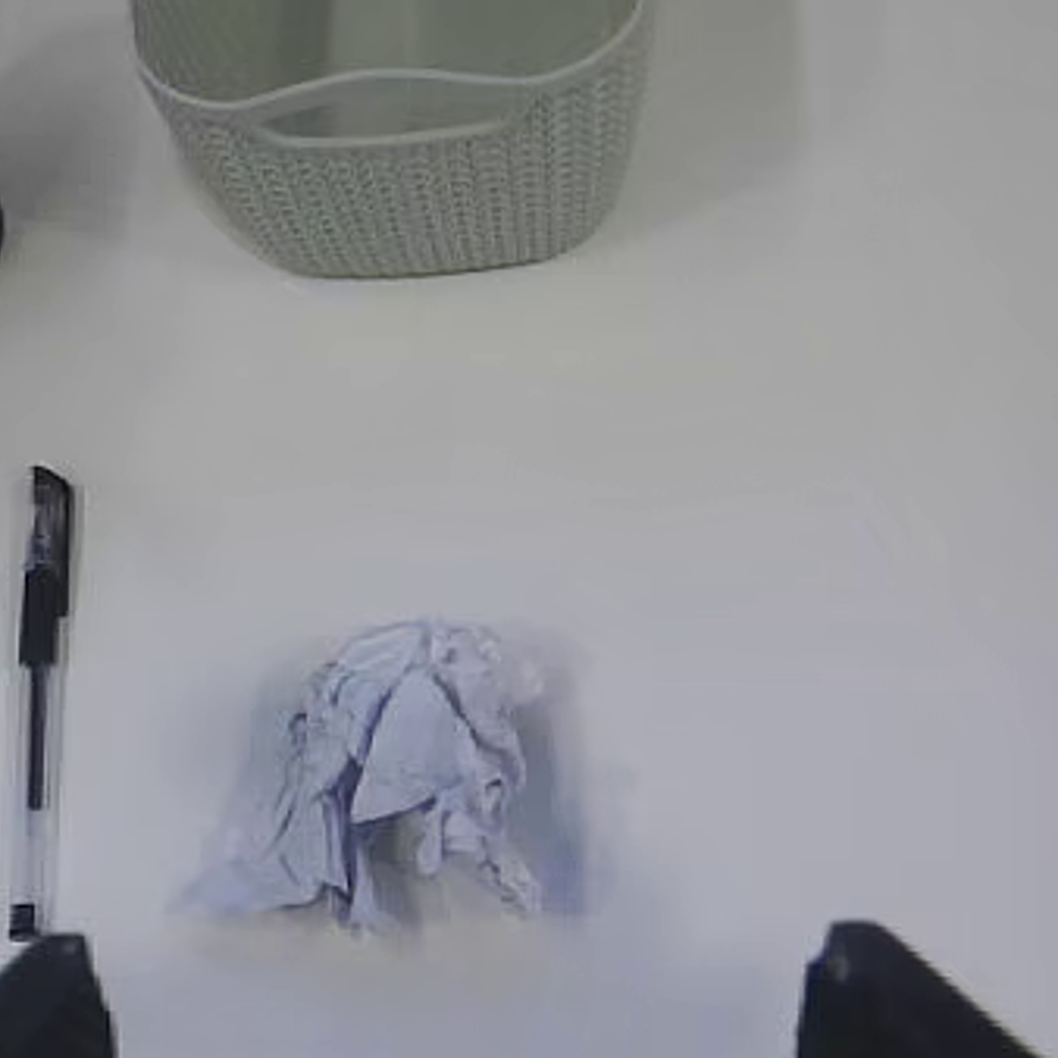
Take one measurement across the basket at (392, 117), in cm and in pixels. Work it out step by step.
Physical size ≈ 13.3 cm
Edges: (167, 118), (633, 118)
Apparent size = 633 − 167 = 466 px
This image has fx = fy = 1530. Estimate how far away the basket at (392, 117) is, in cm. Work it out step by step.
Depth = focal length × physical size ÷ apparent size = 1530 × 13.3 ÷ 466 = 43.7 cm
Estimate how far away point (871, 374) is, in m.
0.464
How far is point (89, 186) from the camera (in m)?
0.538
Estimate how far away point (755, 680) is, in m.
0.428
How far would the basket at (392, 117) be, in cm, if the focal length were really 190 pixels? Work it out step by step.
Depth = focal length × physical size ÷ apparent size = 190 × 13.3 ÷ 466 = 5.4 cm
